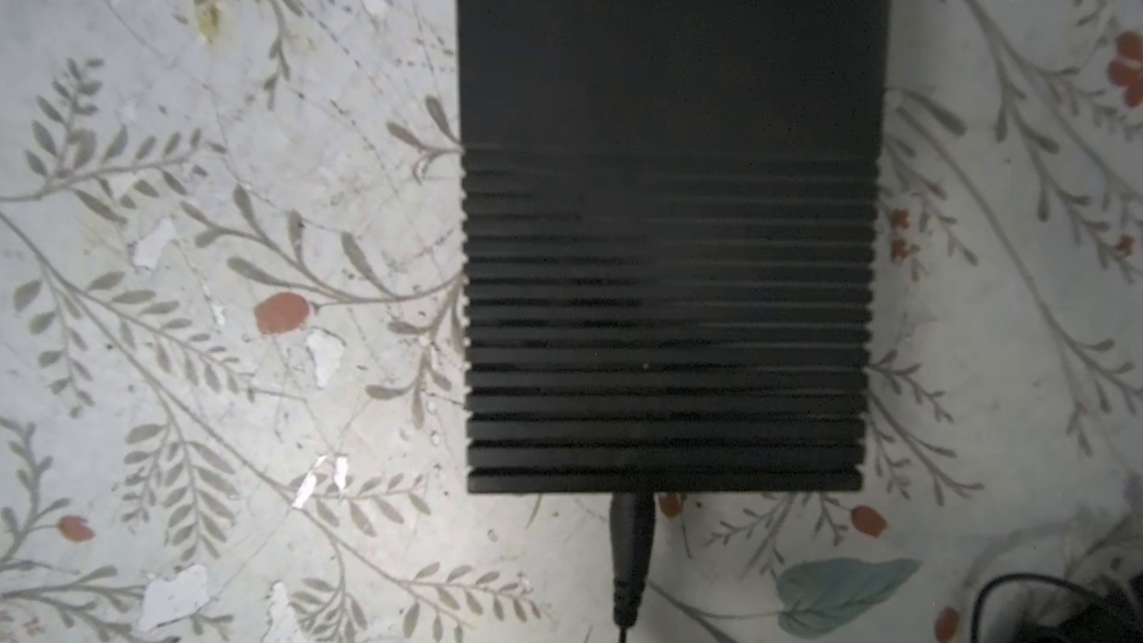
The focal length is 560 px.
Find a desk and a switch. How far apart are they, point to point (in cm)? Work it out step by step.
Desk: pixel (129, 328), depth ≈ 11.0 cm
Switch: pixel (671, 155), depth ≈ 8.6 cm
Offset in the image plane ≈ 10.8 cm
Depth offset = 11.0 − 8.6 = 2.4 cm
Distance = √(offset in the image plane² + depth offset²) = √(10.8² + 2.4²) = 11.1 cm
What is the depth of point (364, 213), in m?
0.109
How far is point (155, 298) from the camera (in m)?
0.109
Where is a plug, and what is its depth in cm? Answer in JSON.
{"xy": [633, 552], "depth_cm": 10.7}
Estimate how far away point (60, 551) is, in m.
0.115
